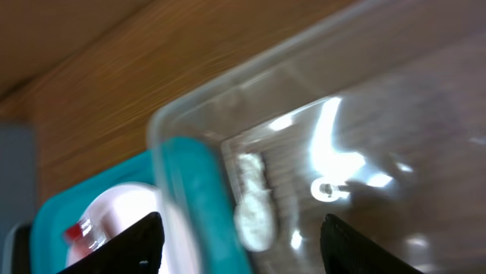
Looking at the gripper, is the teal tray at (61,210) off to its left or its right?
Left, that's it.

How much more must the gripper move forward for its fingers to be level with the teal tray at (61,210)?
Around 0.200 m to go.

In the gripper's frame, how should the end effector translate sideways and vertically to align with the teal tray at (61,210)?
You'd move 0.257 m to the left and 0.170 m down.

